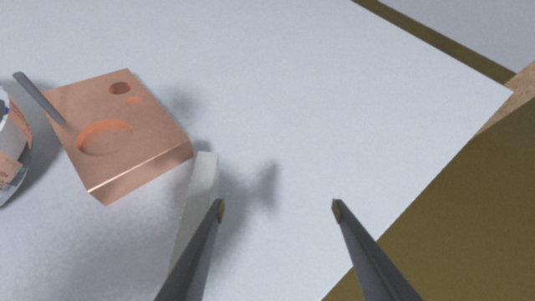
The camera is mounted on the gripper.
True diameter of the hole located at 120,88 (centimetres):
2.6 cm
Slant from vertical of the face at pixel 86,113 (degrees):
90 degrees
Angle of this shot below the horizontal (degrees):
53 degrees
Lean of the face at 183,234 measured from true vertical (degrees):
90 degrees
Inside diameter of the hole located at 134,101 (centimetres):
1.9 cm
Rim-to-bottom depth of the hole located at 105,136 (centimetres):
0.8 cm
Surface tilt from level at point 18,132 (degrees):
82 degrees
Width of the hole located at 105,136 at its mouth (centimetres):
5.3 cm
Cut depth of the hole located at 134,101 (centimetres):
0.4 cm
